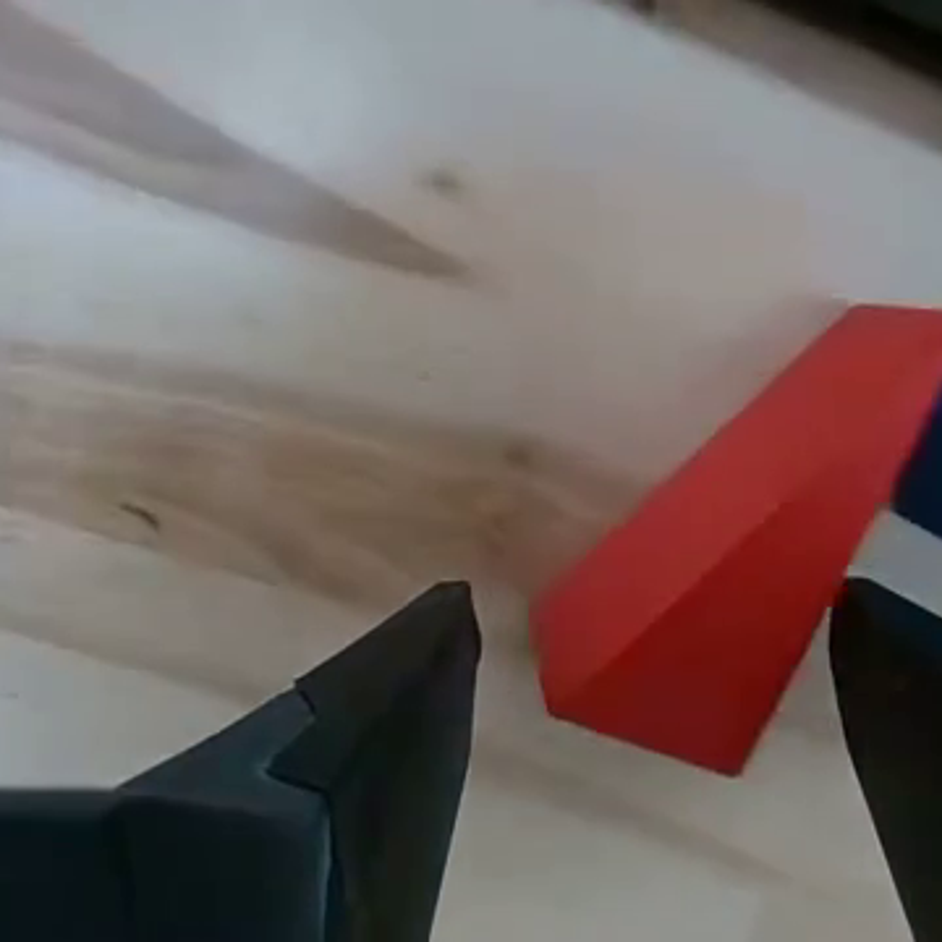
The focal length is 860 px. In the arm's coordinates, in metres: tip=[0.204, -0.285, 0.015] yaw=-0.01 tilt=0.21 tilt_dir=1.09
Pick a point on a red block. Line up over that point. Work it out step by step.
Red block: pixel (673, 624)
Where the gripper would land: (648, 624)
Error right in the image ~ 0.000 m
Error up in the image ~ 0.006 m
Image right, in the arm's axes = (cos(yaw), sin(yaw)) = (cos(-0.01), sin(-0.01)) = (1.000, -0.010)
Image up, in the arm's axes = (-sin(yaw), cos(yaw)) = (0.010, 1.000)
Move = error right * image right + error up * image up = 0.000 * (1.000, -0.010) + 0.006 * (0.010, 1.000) = (0.000, 0.006) m
Goal = tip + move = (0.204, -0.285) + (0.000, 0.006) = (0.204, -0.279) m
Length of the move = sqrt(0.000**2 + 0.006**2) = 0.006 m
Already lined up (within 0.02 m)? 0.006 < 0.02, so yes
